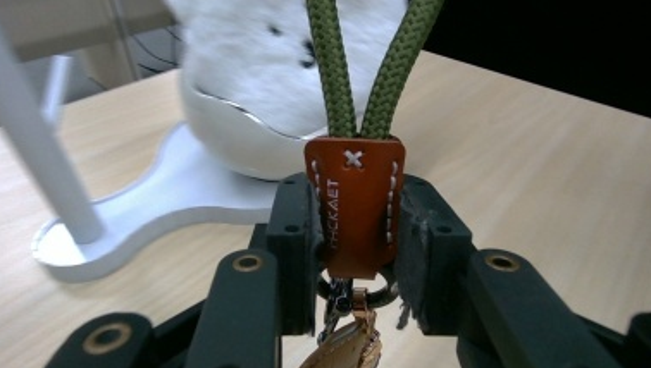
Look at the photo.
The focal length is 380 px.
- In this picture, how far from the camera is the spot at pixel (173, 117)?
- Maybe 37.6 centimetres.
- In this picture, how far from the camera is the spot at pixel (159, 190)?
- Maybe 26.9 centimetres.
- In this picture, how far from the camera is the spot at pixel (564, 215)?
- Maybe 27.7 centimetres.
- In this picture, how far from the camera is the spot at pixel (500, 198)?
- Maybe 29.0 centimetres.
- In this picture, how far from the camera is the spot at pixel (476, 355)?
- Maybe 7.0 centimetres.
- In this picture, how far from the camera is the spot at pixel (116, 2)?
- Maybe 138.8 centimetres.
